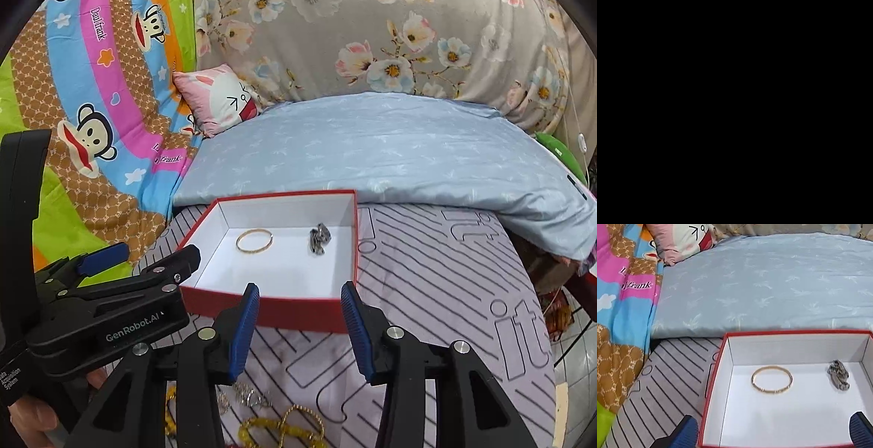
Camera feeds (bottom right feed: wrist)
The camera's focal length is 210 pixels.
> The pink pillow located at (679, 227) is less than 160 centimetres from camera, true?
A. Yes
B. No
A
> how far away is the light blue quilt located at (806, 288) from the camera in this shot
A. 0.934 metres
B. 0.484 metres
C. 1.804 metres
B
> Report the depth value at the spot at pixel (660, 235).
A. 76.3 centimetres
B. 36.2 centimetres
A
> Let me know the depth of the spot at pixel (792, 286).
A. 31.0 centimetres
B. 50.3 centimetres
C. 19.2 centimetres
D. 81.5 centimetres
B
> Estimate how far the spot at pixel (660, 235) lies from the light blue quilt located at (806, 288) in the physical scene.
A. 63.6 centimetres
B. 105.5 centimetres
A
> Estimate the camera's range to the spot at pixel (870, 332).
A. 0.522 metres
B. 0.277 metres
B
